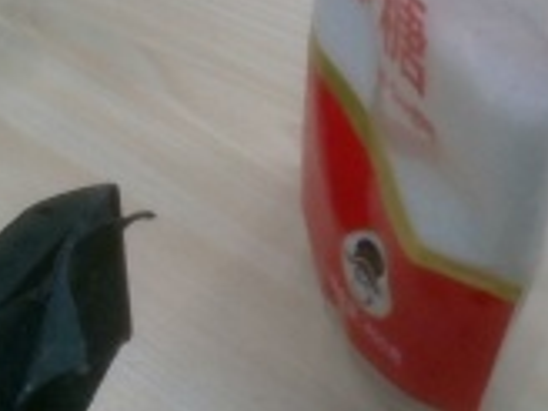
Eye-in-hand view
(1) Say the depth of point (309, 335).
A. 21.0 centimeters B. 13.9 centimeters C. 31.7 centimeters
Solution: A
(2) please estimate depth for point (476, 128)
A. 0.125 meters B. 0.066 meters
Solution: A
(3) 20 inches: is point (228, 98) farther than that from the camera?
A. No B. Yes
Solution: A
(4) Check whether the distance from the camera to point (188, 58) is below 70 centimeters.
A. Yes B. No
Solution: A
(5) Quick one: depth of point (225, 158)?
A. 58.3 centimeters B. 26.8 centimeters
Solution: B
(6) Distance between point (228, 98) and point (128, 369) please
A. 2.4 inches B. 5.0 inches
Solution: B
